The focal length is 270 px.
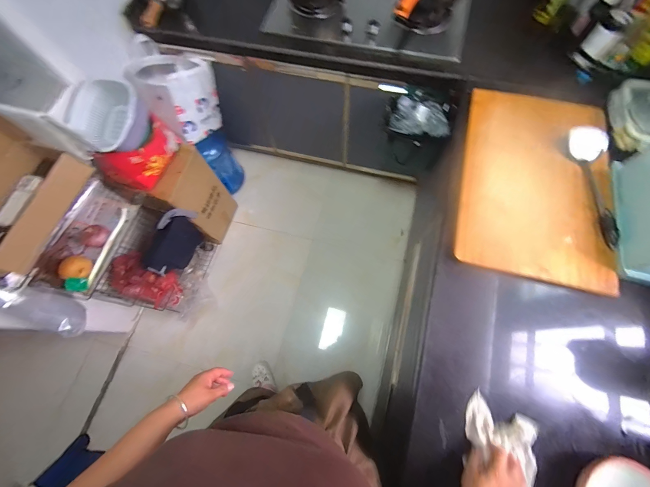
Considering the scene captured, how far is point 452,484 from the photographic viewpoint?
0.530 metres

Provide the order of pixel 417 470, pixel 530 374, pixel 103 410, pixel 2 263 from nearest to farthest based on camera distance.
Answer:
pixel 417 470 → pixel 2 263 → pixel 103 410 → pixel 530 374

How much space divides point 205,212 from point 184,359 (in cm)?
70.0

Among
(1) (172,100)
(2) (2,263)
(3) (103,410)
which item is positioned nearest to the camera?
(2) (2,263)

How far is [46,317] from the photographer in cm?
83.2

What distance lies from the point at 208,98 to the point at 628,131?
1354 mm

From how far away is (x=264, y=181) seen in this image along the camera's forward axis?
1643 mm

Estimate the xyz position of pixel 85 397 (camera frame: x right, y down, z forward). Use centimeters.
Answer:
(-107.4, 69.2, 122.7)

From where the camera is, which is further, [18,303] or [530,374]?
[530,374]

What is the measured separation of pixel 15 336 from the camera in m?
1.184

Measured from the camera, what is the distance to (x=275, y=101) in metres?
1.317

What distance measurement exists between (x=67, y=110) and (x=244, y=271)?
869mm

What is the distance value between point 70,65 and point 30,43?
0.117 meters

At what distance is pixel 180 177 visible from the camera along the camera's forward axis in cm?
104.9

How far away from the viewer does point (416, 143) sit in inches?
38.44

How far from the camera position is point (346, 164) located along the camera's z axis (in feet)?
5.003

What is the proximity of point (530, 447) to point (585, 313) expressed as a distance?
0.953 metres

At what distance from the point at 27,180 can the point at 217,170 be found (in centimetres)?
74.6

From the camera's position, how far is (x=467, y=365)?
59.3 centimetres

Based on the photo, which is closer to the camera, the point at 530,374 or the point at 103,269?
the point at 103,269

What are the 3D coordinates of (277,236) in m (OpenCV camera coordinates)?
(-0.248, -0.037, 1.418)

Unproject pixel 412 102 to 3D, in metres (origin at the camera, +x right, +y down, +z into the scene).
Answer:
(0.310, -0.496, 0.964)

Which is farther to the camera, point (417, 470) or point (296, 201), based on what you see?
point (296, 201)
